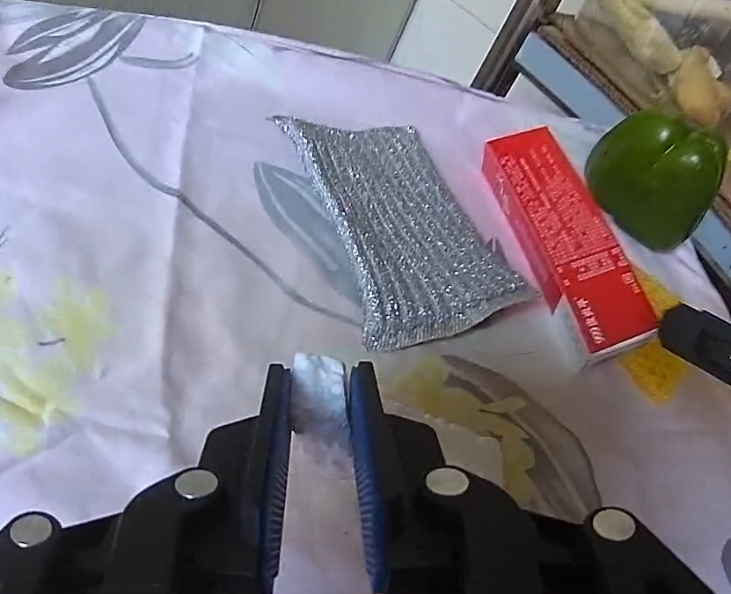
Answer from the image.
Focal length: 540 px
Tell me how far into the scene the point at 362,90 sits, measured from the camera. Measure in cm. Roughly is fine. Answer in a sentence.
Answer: The point at 362,90 lies at roughly 30cm from the camera.
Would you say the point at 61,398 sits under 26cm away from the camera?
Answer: yes
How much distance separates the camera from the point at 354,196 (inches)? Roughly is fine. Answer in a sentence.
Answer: The z-distance from the camera to the point at 354,196 is 9in.
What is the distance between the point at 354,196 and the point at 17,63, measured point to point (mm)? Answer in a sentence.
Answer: The point at 354,196 and the point at 17,63 are 187mm apart.
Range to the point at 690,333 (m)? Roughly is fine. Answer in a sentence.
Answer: The distance between the lens and the point at 690,333 is 0.18m.
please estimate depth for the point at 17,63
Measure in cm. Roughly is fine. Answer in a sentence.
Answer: In this image, the depth of the point at 17,63 is roughly 22cm.
